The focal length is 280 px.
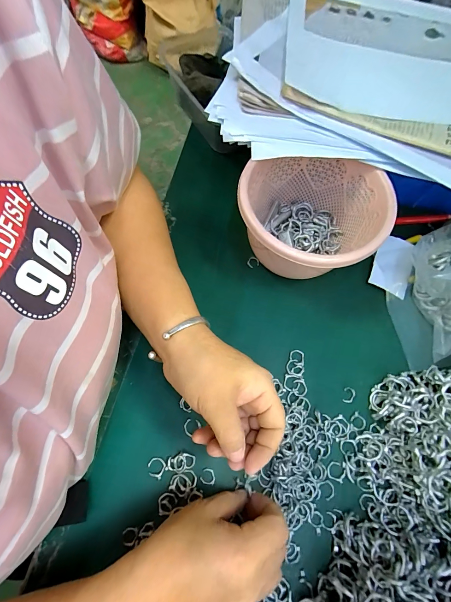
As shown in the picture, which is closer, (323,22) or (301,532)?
(301,532)

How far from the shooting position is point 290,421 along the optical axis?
0.904ft

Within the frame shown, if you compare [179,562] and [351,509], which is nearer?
[179,562]

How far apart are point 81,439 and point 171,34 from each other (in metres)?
2.031

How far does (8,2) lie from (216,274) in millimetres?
266

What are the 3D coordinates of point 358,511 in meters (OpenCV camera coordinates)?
(0.126, 0.202, 0.258)

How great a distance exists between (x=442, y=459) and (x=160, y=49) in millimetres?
2245

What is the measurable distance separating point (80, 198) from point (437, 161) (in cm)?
32.4

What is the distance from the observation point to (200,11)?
1.663 metres

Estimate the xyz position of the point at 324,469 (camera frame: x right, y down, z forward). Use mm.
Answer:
(96, 167, 268)

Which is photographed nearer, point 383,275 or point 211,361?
point 211,361

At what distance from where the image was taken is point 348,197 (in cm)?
34.2

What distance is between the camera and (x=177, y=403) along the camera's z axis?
28.2cm

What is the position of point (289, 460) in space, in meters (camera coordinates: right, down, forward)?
(0.061, 0.154, 0.261)

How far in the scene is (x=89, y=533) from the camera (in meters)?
0.231

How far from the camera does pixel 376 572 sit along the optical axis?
0.689 feet

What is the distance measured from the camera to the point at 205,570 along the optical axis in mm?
168

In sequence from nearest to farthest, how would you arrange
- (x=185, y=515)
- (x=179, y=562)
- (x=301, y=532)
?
(x=179, y=562) → (x=185, y=515) → (x=301, y=532)

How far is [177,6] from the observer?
5.272 feet

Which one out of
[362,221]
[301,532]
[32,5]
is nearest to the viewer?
[32,5]

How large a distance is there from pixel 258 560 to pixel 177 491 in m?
0.102

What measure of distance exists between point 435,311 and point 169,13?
6.349 feet

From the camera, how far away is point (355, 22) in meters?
0.376
